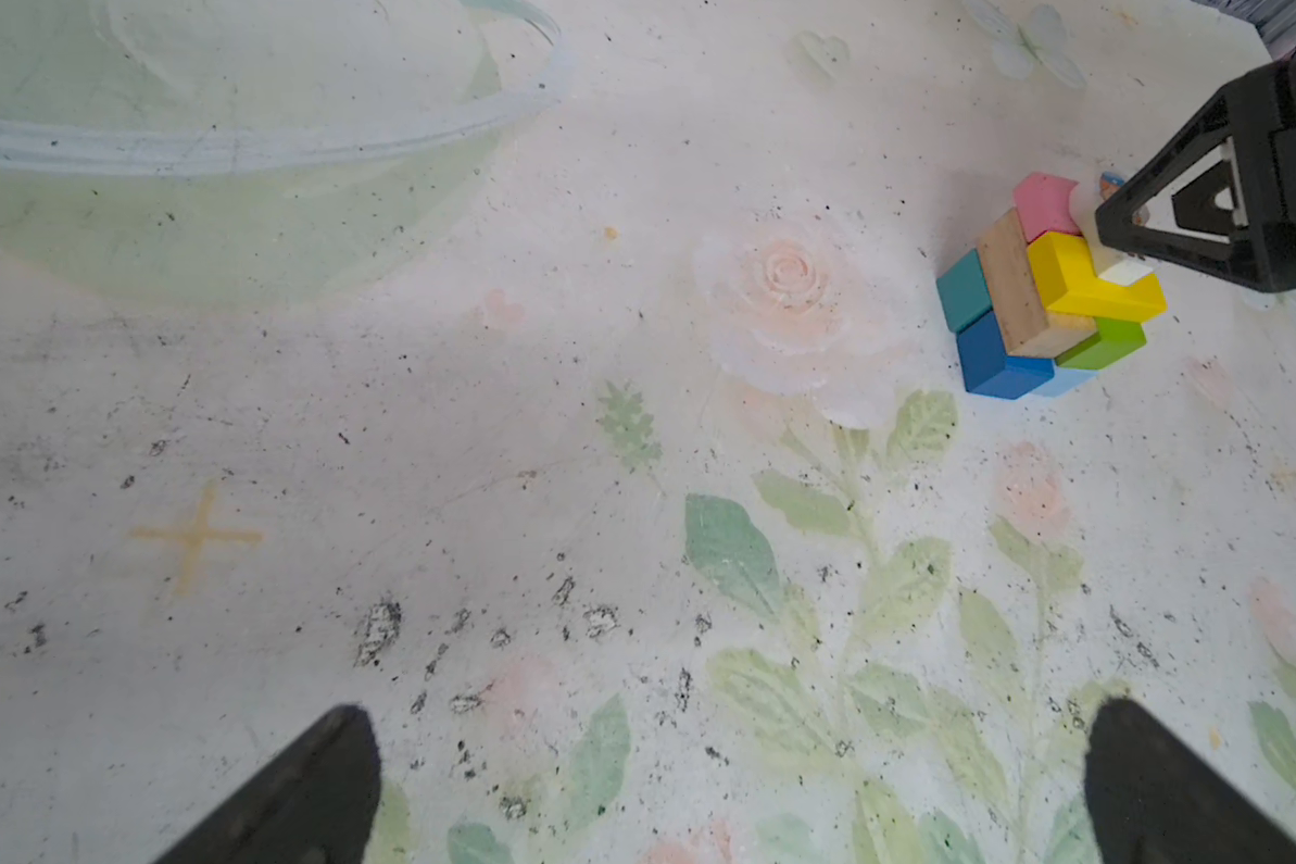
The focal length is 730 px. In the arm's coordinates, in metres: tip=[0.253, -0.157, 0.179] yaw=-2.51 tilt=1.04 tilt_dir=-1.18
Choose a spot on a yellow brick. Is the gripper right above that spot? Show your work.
Yellow brick: at (1073, 276)
Spot straight below the gripper: (528, 780)
Error right in the picture ≈ 0.195 m
Error up in the picture ≈ 0.175 m
Picture right, in the arm's axes = (cos(yaw), sin(yaw)) = (cos(-2.51), sin(-2.51)) = (-0.807, -0.590)
Picture up, in the arm's axes = (-sin(yaw), cos(yaw)) = (0.590, -0.807)
Move = error right × picture right + error up × picture up = 0.195 × (-0.807, -0.590) + 0.175 × (0.590, -0.807) = (-0.054, -0.256) m
Target = tip + move = (0.253, -0.157) + (-0.054, -0.256) = (0.199, -0.413) m
Length of the move = √((-0.054)² + (-0.256)²) = 0.262 m
Lined up (within 0.02 m)? 0.262 ≥ 0.02, so no
